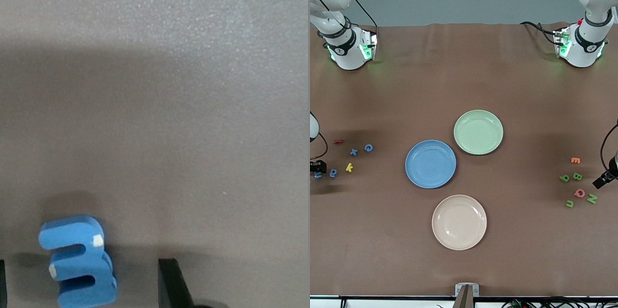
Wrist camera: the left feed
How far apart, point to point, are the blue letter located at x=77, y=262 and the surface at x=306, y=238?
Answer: 90 millimetres
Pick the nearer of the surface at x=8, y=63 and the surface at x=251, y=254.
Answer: The surface at x=8, y=63
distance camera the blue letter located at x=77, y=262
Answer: 149 millimetres
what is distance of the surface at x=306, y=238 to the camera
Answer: 164 millimetres
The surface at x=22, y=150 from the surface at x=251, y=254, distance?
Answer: 99 millimetres
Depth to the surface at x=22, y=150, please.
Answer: 143 millimetres
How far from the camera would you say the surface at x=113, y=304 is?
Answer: 163 millimetres
